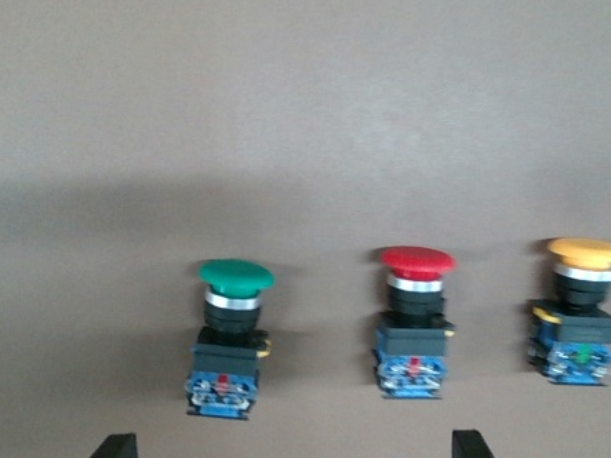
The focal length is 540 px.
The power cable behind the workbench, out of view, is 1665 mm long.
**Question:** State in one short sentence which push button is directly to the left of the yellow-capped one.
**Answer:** The red-capped push button is directly to the left of the yellow-capped one.

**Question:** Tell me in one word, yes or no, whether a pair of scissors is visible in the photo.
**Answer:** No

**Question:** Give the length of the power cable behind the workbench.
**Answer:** 1665 mm

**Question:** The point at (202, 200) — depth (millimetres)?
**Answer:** 287

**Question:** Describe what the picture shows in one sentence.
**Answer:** Three mushroom-head push buttons with green, red and yellow caps lie in a row on a plain greyish surface, with two dark gripper tips at the bottom edge.

